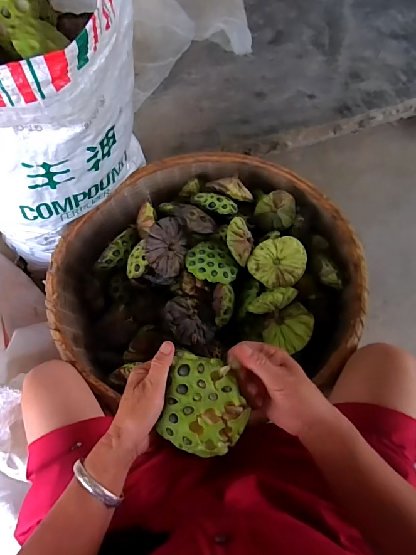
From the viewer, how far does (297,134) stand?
4.154 ft

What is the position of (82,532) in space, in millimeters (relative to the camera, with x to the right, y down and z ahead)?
(-120, 241, 328)

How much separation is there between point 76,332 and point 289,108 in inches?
40.75

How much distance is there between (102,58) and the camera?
432mm

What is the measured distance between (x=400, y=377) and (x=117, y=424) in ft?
1.308

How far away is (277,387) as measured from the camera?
0.393 metres

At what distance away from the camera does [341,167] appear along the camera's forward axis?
1294 mm

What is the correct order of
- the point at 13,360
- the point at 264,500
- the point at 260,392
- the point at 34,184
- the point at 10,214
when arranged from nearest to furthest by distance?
1. the point at 260,392
2. the point at 264,500
3. the point at 34,184
4. the point at 10,214
5. the point at 13,360

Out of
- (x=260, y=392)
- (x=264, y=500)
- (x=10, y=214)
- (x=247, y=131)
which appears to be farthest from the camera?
(x=247, y=131)

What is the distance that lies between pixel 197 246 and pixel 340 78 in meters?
0.971

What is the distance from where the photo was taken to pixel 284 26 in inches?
56.13

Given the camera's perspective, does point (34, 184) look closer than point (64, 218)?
Yes

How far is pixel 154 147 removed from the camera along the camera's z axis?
3.869 ft

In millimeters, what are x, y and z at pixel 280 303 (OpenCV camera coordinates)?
(134, 49, 716)

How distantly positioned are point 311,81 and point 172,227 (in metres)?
0.958

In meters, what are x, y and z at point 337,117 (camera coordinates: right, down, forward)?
(0.419, -0.532, 1.263)

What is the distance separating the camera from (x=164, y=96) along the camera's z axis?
4.229 feet

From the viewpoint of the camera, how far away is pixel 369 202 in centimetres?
124.1

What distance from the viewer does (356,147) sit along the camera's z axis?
1.294 meters

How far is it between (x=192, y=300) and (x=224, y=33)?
1061 millimetres

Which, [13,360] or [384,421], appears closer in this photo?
[384,421]

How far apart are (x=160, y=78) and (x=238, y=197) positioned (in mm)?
771
